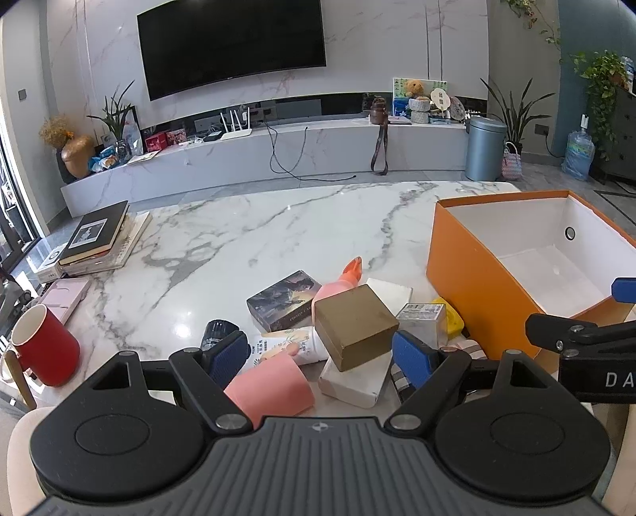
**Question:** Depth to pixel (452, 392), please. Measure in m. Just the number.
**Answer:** 0.074

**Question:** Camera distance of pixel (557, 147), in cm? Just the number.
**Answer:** 180.1

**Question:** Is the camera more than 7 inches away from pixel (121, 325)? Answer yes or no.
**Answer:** yes

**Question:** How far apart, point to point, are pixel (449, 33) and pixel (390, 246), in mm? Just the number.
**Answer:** 1910

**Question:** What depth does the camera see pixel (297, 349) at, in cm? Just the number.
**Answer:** 29.4

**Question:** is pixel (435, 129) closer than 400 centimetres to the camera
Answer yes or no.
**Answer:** yes

